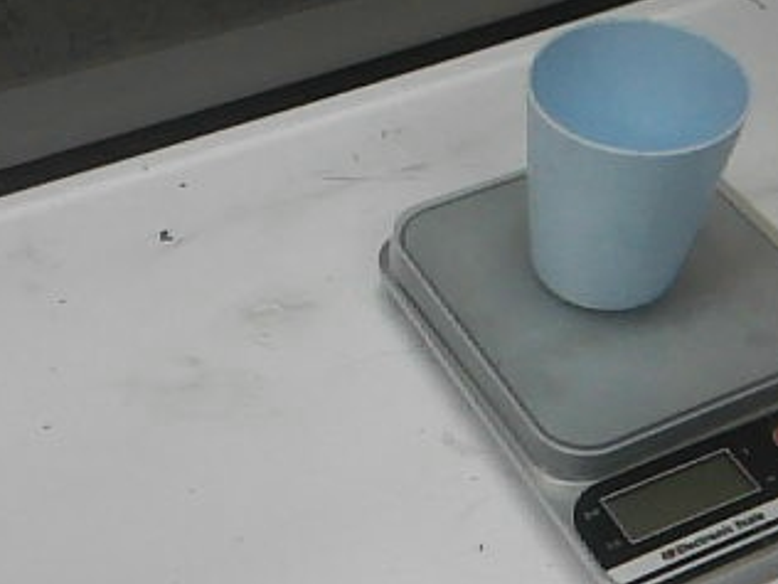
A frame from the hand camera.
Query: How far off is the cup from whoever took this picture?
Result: 44.3 centimetres
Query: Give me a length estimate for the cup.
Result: 10.0 centimetres
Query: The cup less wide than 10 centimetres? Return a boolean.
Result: true
